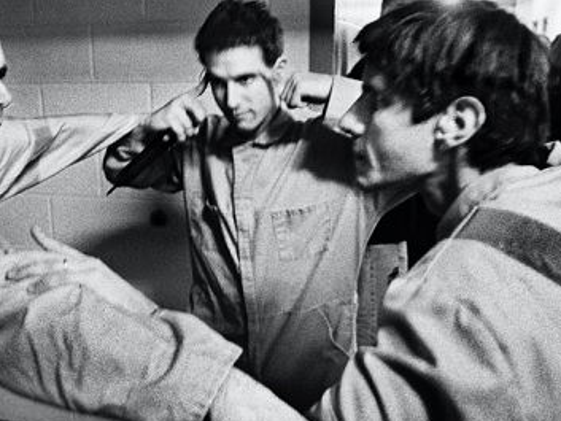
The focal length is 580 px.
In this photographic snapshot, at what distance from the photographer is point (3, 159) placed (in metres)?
1.86

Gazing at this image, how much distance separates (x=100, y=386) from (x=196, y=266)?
123 cm

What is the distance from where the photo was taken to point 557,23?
16244 mm

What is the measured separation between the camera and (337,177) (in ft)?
6.71

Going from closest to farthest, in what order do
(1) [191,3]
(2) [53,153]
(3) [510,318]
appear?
1. (3) [510,318]
2. (2) [53,153]
3. (1) [191,3]

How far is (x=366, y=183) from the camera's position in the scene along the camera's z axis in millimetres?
1463

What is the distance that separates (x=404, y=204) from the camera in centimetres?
244

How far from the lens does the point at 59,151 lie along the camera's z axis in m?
1.99

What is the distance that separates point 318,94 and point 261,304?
2.43 feet

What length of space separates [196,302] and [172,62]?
1.01m

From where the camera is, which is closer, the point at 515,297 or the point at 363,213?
the point at 515,297

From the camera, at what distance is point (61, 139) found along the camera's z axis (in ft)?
6.59

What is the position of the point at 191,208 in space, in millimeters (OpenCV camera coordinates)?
(-329, -5, 2111)

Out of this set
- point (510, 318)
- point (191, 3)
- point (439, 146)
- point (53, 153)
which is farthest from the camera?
point (191, 3)

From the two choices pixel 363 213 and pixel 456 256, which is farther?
pixel 363 213

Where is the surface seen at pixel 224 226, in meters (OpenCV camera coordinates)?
(-0.20, 0.06, 2.03)

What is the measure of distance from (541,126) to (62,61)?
2.01m

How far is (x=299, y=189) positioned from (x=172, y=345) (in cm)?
112

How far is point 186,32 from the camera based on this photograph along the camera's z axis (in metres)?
2.39

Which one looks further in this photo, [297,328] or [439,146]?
[297,328]

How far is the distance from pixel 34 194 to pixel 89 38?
0.77 metres

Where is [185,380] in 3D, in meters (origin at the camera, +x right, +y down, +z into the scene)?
(-0.16, 0.28, 0.94)

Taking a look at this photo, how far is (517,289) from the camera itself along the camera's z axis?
2.87 feet
